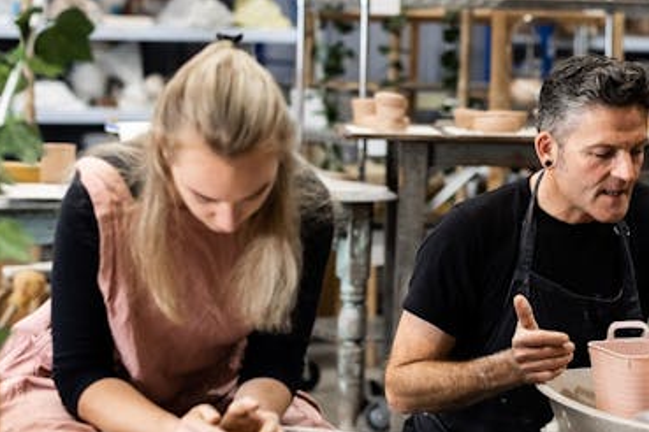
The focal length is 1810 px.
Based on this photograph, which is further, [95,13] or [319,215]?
[95,13]

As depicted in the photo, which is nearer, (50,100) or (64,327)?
(64,327)

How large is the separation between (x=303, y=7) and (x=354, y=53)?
10.6ft

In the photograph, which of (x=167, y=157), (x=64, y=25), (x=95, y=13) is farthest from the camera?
(x=95, y=13)

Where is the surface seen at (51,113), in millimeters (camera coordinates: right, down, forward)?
(-1373, -524, 9286)

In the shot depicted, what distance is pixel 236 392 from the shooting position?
280 centimetres

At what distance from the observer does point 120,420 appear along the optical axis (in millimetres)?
2518

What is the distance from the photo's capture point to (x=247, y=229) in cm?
271

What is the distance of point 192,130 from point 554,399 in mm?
762

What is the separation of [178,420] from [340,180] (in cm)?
381

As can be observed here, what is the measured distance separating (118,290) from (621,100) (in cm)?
99

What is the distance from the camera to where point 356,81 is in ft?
31.8

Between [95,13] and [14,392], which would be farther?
[95,13]

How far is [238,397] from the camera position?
256 centimetres

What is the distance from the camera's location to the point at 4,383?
9.78ft

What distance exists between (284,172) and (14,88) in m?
0.88

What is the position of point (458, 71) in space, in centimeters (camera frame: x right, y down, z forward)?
(65, -71, 882)

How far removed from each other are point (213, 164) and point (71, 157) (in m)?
2.65

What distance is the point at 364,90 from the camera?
686cm

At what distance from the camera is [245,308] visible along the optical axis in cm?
274

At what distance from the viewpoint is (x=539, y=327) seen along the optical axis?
126 inches

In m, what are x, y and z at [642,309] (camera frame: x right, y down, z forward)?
(0.59, 0.18, 3.36)

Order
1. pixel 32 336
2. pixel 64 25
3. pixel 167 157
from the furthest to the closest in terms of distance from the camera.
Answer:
pixel 32 336 → pixel 167 157 → pixel 64 25
